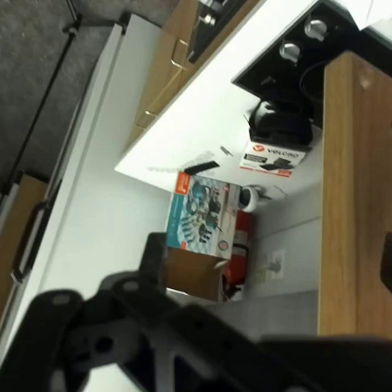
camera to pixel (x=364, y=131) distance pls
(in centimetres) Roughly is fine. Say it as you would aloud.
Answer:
twenty centimetres
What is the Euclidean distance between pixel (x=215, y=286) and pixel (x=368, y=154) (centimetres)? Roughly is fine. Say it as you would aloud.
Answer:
one hundred thirteen centimetres
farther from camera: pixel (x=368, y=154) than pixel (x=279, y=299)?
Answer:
no
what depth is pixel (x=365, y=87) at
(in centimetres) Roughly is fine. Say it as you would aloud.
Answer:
twenty-two centimetres
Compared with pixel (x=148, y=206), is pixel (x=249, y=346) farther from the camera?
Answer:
no
